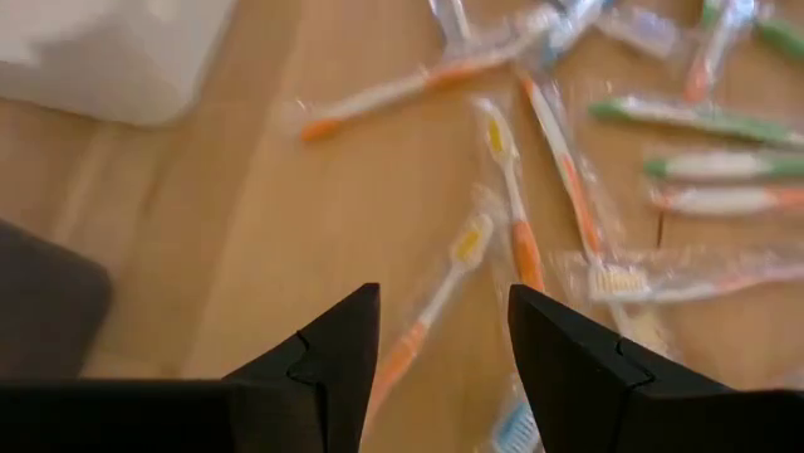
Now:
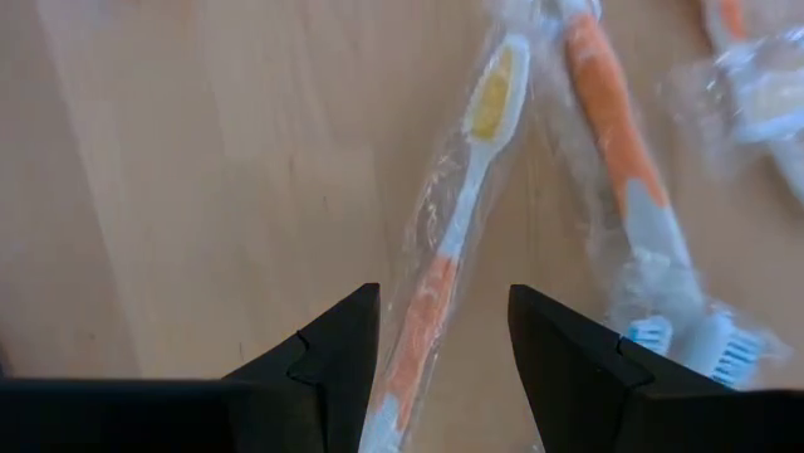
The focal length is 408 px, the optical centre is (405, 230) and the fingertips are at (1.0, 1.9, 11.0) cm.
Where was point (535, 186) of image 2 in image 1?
[482, 305]
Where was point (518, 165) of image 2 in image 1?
[476, 286]
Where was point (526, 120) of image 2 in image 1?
[486, 262]
